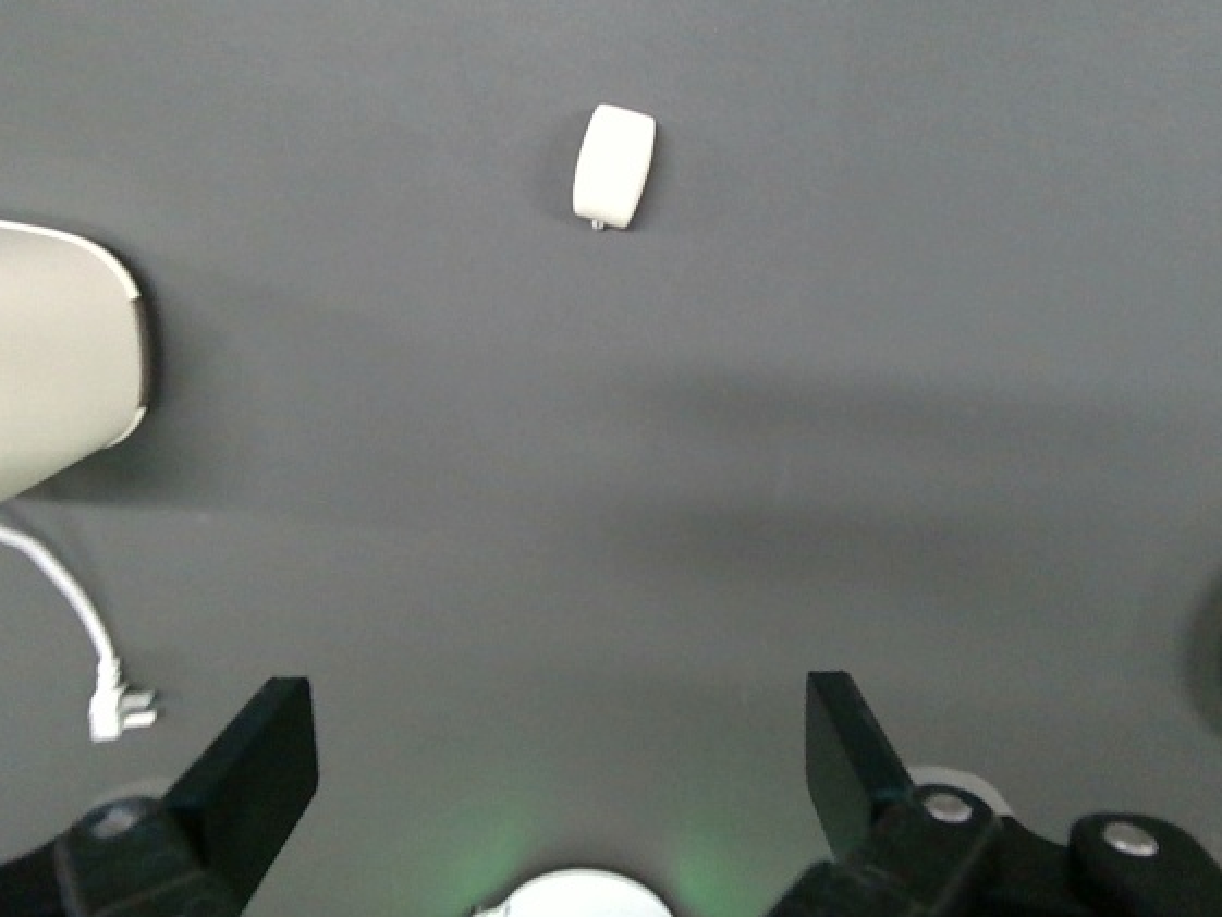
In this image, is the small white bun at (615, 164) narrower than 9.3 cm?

yes

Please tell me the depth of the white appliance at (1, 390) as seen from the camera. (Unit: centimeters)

39.5 cm

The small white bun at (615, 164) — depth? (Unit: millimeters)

448 mm

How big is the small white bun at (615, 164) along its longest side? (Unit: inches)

2.6 in

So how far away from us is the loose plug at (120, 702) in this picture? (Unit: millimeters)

595 mm

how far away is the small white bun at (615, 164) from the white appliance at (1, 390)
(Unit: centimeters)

31.9 cm

